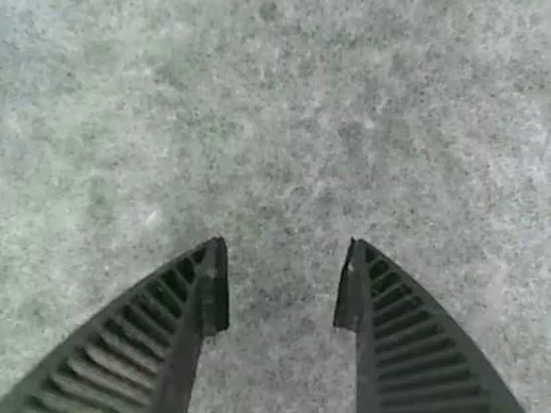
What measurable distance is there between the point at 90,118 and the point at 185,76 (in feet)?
0.07

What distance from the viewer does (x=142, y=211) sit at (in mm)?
133

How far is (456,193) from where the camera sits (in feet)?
0.47

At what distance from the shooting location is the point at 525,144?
145mm

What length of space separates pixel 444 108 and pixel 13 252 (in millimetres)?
103

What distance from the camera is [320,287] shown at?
139mm

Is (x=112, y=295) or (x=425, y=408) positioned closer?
(x=425, y=408)

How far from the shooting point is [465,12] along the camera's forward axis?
143 millimetres

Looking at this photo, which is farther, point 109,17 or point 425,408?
point 109,17

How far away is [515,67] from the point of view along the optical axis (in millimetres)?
145

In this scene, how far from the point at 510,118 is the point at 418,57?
26mm

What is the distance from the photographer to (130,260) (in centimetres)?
13.3

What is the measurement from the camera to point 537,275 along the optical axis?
14.5 centimetres

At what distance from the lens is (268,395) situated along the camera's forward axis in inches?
5.40

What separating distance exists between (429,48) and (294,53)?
3.3 centimetres

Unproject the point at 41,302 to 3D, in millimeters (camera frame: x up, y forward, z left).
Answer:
(-20, 130, 50)

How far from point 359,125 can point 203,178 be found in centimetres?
3.8

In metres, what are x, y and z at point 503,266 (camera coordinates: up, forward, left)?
(-0.014, 0.144, -0.053)

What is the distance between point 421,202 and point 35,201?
8.7 cm

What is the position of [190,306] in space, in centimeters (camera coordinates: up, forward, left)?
(-1.8, 11.0, 1.5)
